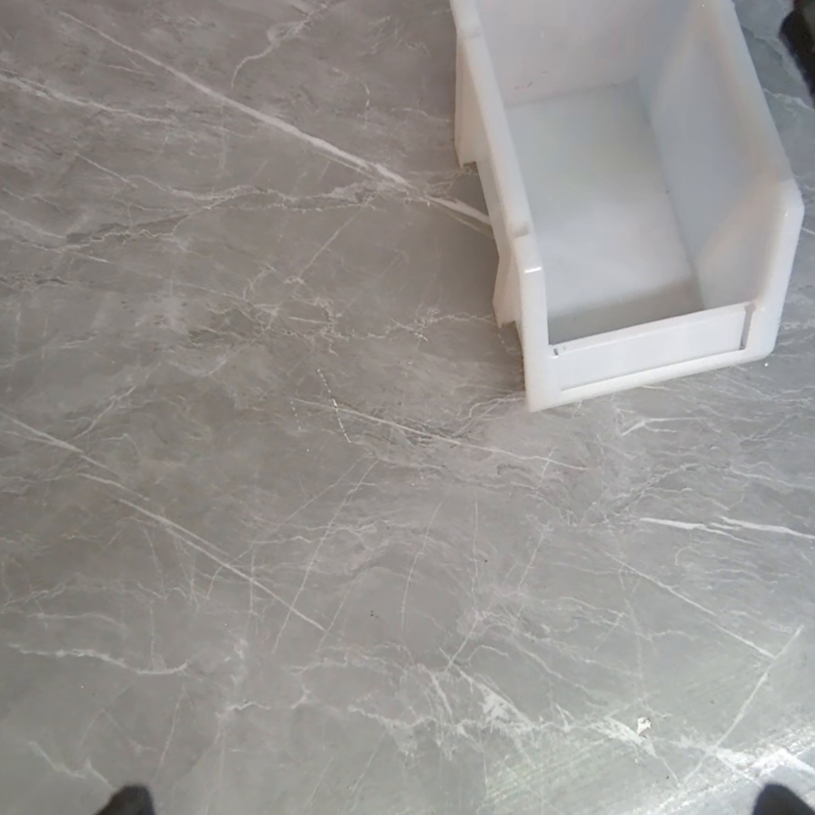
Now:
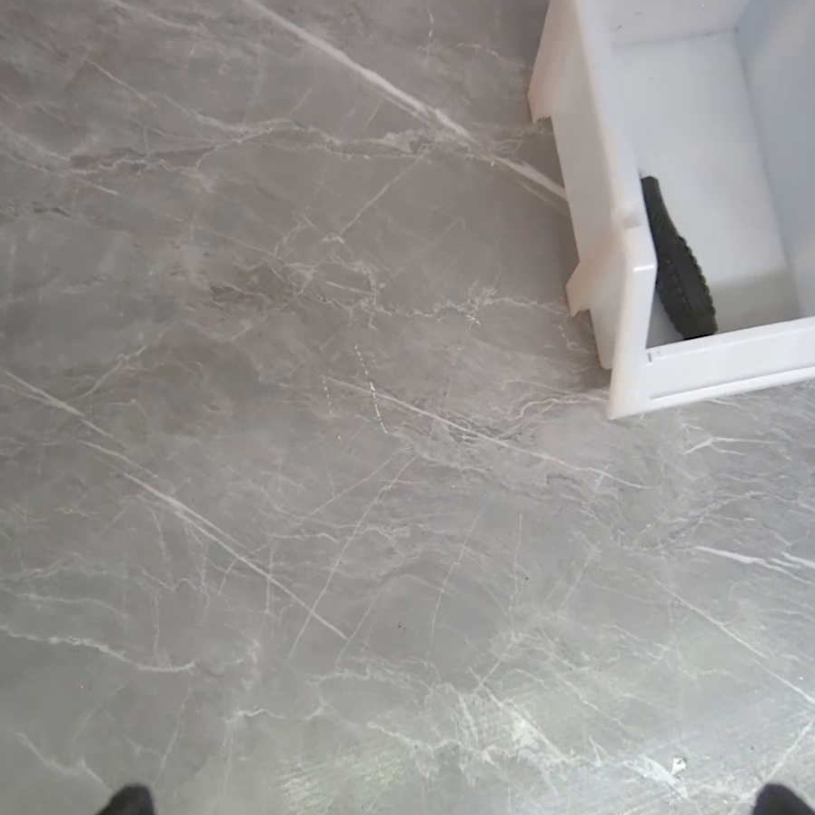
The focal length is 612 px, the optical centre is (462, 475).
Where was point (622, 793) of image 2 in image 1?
[592, 755]
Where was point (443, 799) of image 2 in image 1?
[423, 773]
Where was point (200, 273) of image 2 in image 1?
[179, 320]
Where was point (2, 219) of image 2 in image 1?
[9, 292]
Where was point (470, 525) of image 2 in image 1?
[430, 517]
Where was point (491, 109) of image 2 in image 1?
[425, 159]
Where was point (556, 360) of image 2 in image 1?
[497, 364]
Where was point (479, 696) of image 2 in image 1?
[450, 673]
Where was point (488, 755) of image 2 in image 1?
[462, 728]
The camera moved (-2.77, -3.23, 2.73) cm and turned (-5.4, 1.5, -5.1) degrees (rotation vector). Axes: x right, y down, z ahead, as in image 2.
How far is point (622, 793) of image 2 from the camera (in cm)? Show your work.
Match in image 1: (592, 755)
Lens distortion: small, but non-square pixels can throw off triangulation
Depth ≈ 27.0 cm
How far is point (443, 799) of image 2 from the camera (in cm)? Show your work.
Match in image 1: (423, 773)
Lens distortion: small, but non-square pixels can throw off triangulation
Depth ≈ 26.6 cm
